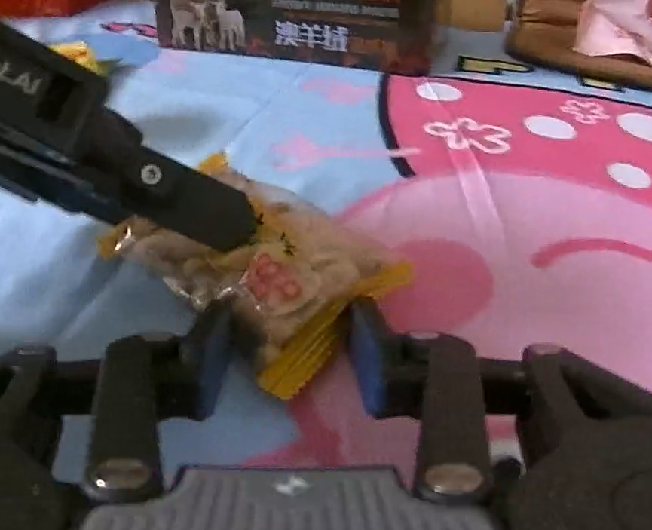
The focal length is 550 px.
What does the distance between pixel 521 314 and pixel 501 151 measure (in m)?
0.107

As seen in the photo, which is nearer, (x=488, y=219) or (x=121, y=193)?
(x=121, y=193)

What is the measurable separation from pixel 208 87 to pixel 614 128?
0.234 metres

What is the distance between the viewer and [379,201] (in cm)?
21.6

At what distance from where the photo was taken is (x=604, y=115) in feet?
0.939

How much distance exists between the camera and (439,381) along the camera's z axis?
0.271 feet

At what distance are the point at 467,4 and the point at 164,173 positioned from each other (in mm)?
430

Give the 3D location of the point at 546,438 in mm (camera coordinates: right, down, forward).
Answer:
(30, 25, 70)

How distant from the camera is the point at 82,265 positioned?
18.6 cm

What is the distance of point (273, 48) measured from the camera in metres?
0.348

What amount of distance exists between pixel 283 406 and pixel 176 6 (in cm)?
31.5

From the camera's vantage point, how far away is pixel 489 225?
8.05 inches

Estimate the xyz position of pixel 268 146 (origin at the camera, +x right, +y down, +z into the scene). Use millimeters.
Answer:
(-26, -54, 253)

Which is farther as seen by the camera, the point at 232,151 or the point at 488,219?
the point at 232,151

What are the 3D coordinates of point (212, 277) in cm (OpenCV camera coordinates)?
(-3.0, 0.3, 14.5)

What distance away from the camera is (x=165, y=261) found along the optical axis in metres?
0.163

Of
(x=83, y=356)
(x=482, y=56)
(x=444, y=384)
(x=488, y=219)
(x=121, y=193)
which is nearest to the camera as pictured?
(x=444, y=384)

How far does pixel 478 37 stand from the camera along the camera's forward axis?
1.383ft

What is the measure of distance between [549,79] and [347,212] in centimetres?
21.1

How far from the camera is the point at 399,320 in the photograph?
0.551 feet

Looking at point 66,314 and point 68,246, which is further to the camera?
point 68,246

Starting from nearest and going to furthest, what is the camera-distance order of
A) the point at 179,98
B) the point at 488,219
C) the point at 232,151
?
the point at 488,219, the point at 232,151, the point at 179,98

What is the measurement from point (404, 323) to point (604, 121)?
198 mm
